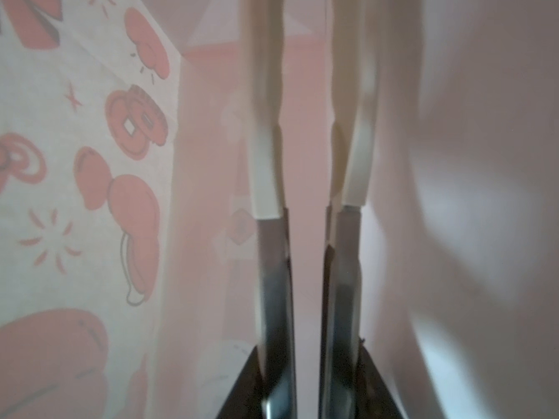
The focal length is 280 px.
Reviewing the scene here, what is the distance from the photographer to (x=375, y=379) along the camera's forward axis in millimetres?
72

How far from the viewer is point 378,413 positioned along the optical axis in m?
0.062

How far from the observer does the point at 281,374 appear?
7.3 cm

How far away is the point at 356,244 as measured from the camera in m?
0.071

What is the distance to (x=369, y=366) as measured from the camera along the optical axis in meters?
0.076
